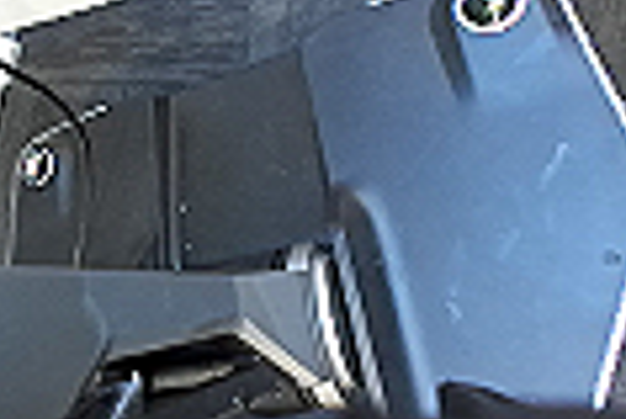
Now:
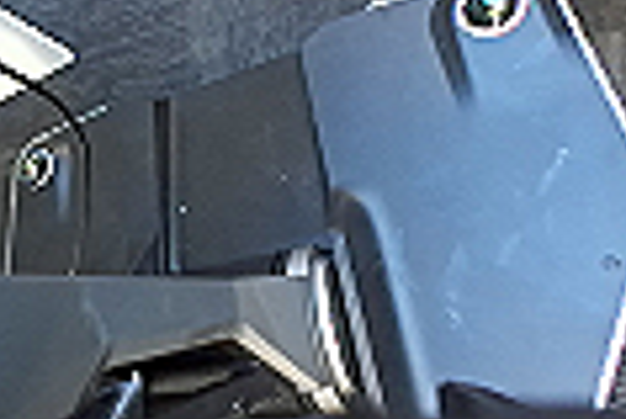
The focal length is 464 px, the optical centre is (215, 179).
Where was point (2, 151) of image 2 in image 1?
[41, 68]
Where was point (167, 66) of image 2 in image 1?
[219, 24]
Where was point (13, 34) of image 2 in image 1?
out of view
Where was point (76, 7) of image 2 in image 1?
out of view
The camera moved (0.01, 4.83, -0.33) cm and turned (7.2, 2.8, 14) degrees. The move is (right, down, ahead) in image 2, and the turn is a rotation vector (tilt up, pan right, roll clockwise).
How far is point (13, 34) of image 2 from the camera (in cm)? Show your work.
Match in image 1: out of view, so can't triangulate
Depth ≈ 75.6 cm
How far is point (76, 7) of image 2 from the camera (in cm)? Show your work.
Match in image 1: out of view, so can't triangulate
Depth ≈ 103.2 cm
